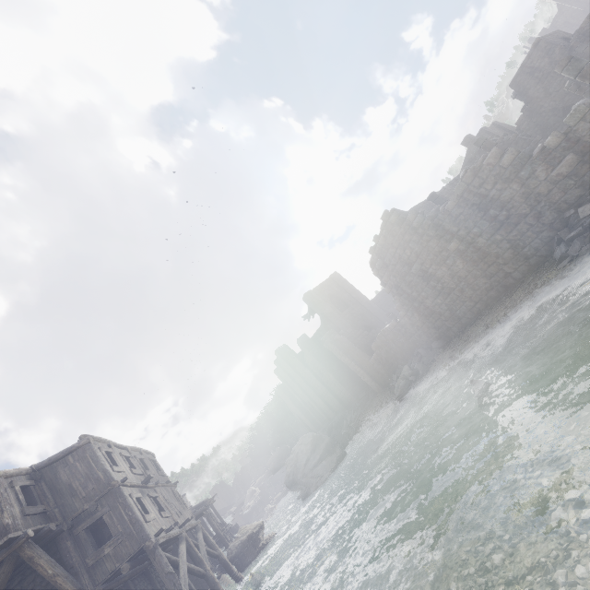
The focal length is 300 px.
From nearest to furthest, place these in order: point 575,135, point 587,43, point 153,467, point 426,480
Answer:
point 426,480 → point 575,135 → point 153,467 → point 587,43

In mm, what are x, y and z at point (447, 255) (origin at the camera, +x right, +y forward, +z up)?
(7746, 14977, 1989)

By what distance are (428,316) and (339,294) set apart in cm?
1990

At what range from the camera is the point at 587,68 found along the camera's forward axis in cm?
1030

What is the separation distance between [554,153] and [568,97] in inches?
1175

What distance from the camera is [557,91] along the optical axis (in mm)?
29266

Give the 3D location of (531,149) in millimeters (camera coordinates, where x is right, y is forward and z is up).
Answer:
(8611, 10742, 5287)

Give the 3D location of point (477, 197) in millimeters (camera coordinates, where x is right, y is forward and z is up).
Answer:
(7812, 12594, 4152)

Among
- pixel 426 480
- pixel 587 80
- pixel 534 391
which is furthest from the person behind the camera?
pixel 587 80

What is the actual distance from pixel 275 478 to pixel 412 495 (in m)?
73.3

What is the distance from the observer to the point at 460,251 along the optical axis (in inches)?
565

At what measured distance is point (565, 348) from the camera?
746 cm

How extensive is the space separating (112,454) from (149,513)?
359 cm

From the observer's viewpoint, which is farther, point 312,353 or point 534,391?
point 312,353

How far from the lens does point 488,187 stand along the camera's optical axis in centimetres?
1213

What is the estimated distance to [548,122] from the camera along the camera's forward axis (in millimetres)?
30922

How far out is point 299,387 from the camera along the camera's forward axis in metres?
44.8

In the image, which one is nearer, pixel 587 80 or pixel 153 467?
pixel 587 80

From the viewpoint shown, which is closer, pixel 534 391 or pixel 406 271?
pixel 534 391

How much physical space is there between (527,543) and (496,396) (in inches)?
202

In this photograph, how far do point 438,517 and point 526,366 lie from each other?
5002 mm

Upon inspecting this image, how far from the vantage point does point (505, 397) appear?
332 inches

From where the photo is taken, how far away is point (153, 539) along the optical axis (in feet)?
39.3
